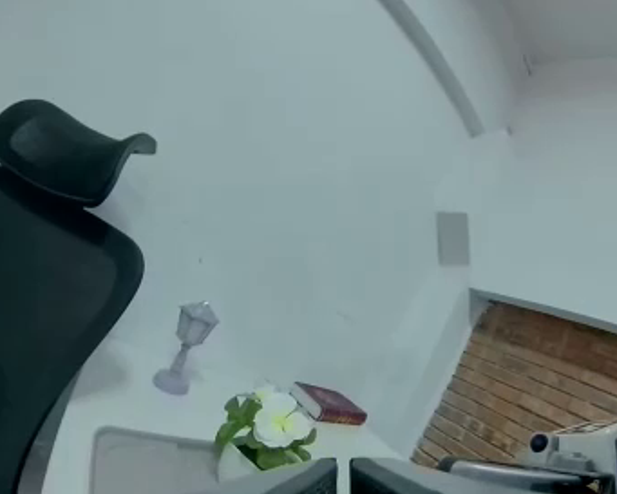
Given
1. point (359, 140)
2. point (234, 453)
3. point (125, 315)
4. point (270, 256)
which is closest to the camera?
point (234, 453)

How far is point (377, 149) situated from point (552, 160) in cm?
85.1

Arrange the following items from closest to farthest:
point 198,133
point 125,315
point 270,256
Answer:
point 125,315 → point 198,133 → point 270,256

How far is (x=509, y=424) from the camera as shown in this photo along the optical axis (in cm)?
68.0

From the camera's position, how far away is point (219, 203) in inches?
26.31

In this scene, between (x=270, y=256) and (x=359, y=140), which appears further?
(x=359, y=140)

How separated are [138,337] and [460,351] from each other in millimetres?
1146

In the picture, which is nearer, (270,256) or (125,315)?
(125,315)

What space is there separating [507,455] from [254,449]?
0.980 meters

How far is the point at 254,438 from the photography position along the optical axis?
234mm

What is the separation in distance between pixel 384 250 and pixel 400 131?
42.6cm

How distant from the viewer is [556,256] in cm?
79.1

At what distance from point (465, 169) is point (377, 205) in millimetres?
571

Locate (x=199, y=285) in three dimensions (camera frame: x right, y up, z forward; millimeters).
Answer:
(-263, -83, 644)

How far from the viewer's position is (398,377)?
90.8 cm

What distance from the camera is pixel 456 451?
29.57 inches

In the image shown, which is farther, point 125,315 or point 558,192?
point 558,192

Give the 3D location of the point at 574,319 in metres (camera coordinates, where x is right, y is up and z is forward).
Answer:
(0.903, -0.185, 0.664)

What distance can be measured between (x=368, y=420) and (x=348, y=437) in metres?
0.269

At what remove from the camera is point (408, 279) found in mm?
981

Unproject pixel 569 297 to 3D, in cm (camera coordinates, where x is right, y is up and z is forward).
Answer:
(88.1, -11.3, 68.9)

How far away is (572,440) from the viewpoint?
0.382 feet

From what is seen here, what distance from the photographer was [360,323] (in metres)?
0.885
